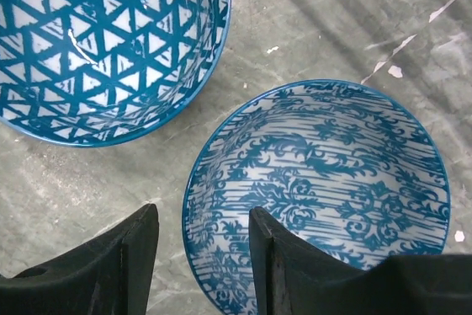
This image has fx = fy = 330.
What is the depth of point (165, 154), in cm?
19.2
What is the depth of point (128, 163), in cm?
19.1
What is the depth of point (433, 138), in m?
0.199
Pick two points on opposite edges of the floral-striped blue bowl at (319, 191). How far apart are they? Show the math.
Real size ≈ 11.4 cm
Edges: (184, 248), (430, 137)
Size in the image = √((430 − 184)² + (248 − 137)²) = 270 px
